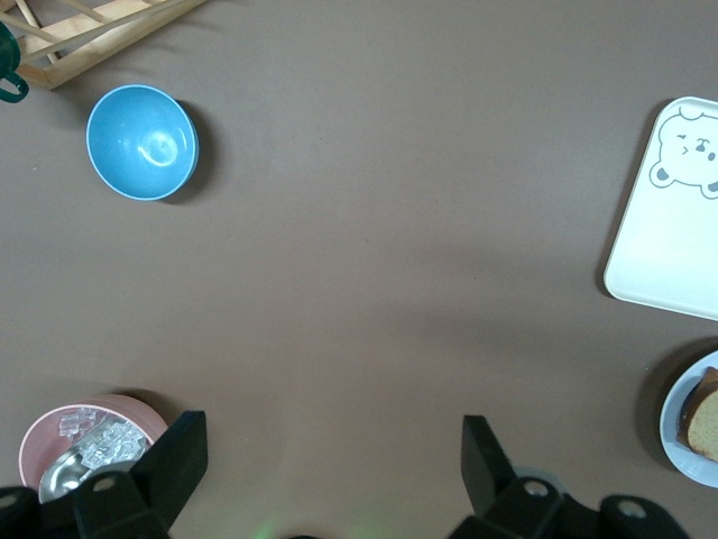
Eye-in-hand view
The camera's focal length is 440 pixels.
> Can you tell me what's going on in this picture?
Black gripper fingers reach over a grayish-brown surface holding a blue bowl, a pink bowl with clear pieces and a metal utensil inside, a white tray with a bear drawing, a plate of bread, and part of a wooden rack beside a dark green mug.
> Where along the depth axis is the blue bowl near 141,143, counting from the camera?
Approximately 55.8 cm.
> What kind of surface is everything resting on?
A plain grayish-brown tabletop
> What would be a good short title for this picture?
Robot gripper over scattered tableware
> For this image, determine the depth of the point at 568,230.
Approximately 58.1 cm.
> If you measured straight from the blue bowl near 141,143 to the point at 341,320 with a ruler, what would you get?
Approximately 35.2 cm.
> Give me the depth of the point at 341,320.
Approximately 61.4 cm.
